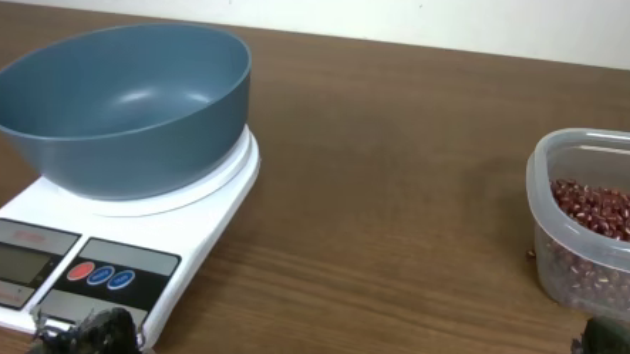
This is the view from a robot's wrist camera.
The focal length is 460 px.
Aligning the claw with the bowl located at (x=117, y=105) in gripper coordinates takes 20.3 centimeters left and 4.0 centimeters down.
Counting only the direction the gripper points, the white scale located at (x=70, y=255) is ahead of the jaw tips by 16.8 centimeters.
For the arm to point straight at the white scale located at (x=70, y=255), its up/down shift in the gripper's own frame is 10.0 centimeters down.
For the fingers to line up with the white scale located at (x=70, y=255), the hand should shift 18.5 centimeters left.
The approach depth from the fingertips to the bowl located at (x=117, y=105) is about 29.2 centimeters.
